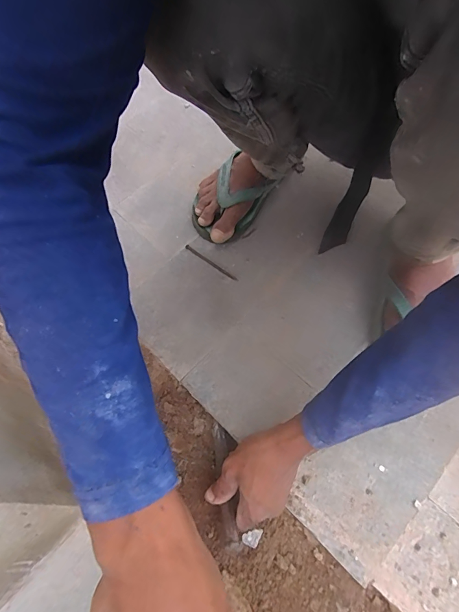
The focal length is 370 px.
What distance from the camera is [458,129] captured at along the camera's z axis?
167 mm

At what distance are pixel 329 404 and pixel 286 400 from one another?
14.0 centimetres

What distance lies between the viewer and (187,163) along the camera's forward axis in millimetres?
659

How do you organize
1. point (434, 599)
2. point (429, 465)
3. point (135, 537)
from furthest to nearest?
point (429, 465), point (434, 599), point (135, 537)

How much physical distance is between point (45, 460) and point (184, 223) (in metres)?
0.391

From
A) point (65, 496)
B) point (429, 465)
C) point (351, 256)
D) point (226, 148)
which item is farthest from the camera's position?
point (226, 148)

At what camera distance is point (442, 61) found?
15.7 cm

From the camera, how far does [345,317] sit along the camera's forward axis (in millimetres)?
505

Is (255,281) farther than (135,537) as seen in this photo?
Yes

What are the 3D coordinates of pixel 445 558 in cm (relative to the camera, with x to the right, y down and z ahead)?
(23.1, 27.1, 39.2)

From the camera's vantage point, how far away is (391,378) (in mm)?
303

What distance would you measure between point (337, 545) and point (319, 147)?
454 millimetres

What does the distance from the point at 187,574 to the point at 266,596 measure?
0.272 meters

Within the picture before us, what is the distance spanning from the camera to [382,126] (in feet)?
1.295

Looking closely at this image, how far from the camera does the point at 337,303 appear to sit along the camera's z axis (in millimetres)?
513

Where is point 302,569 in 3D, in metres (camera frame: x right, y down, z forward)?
(0.080, 0.290, 0.402)

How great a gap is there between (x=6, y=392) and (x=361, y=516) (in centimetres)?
41.7

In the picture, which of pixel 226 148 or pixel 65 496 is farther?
pixel 226 148

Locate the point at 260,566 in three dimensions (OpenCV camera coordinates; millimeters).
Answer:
(35, 287, 402)

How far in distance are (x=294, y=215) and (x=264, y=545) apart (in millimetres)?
455

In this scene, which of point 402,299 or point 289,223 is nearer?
point 402,299

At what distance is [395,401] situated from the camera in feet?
1.005

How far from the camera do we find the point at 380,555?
1.301 feet
